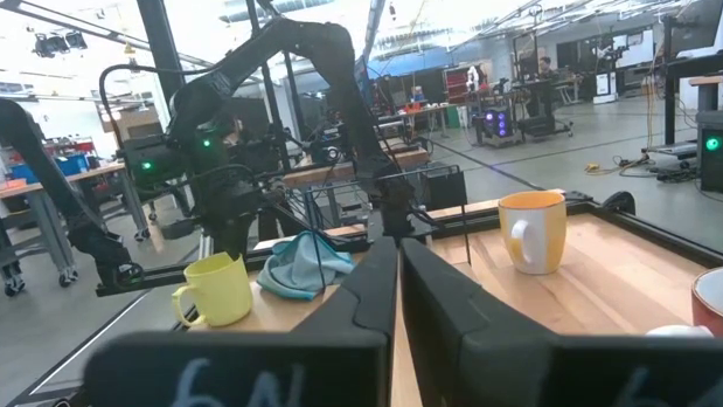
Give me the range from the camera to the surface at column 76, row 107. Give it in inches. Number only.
150.5
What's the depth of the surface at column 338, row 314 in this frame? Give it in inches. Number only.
2.6
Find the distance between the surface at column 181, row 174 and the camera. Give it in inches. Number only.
21.7
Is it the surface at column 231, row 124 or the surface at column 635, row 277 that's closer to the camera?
surface at column 635, row 277
